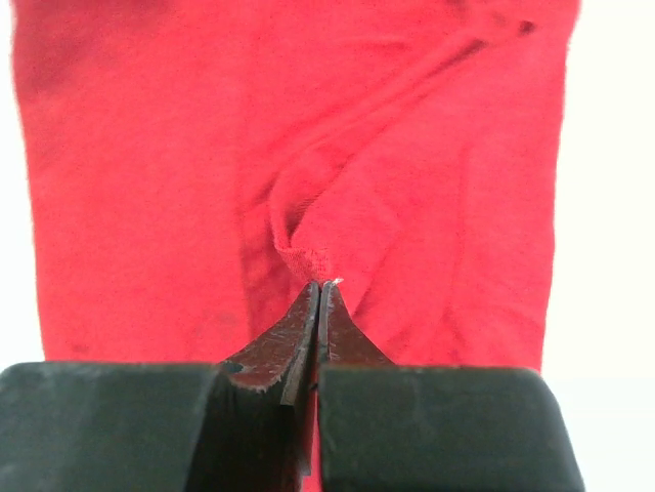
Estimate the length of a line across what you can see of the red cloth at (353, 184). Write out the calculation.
Real size ≈ 25.6 cm
Edge pixels: (31, 184), (553, 184)
Apparent size = 553 - 31 = 522 px
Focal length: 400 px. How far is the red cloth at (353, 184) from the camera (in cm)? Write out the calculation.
Distance = focal length × real size / apparent size = 400 × 25.6 / 522 = 19.6 cm
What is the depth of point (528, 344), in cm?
22.8
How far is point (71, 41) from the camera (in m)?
0.173
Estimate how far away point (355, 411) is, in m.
0.031
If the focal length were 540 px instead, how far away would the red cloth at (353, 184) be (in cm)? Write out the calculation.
Distance = focal length × real size / apparent size = 540 × 25.6 / 522 = 26.5 cm
